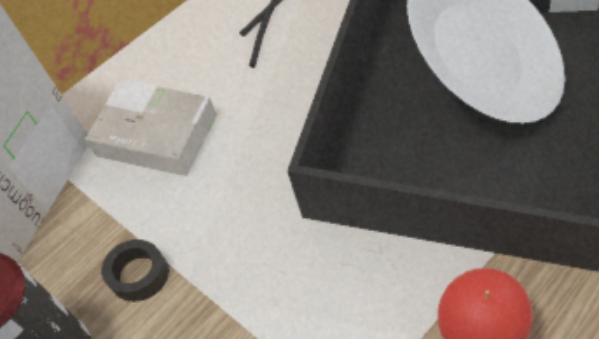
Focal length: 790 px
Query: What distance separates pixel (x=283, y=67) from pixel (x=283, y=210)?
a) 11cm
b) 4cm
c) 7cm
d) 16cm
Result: d
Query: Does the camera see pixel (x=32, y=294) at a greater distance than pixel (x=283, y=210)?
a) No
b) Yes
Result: a
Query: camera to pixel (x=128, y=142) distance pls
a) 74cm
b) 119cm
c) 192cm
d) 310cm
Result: a
